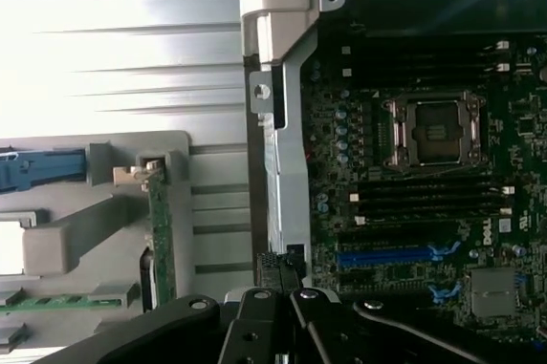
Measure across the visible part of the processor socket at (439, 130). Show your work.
True span ≈ 8.5 cm
Edge pixels: (393, 133), (480, 129)
Apparent span = sqrt((480 - 393)^2 + (133 - 129)^2) = 87 px
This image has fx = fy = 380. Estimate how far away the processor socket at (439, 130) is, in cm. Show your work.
Depth = focal length * true span / apparent span = 380 * 8.5 / 87 = 37.1 cm
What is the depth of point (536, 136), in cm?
36.3
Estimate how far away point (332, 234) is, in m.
0.36
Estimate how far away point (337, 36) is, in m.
0.34
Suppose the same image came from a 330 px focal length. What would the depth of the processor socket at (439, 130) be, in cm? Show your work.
Depth = focal length * true span / apparent span = 330 * 8.5 / 87 = 32.2 cm
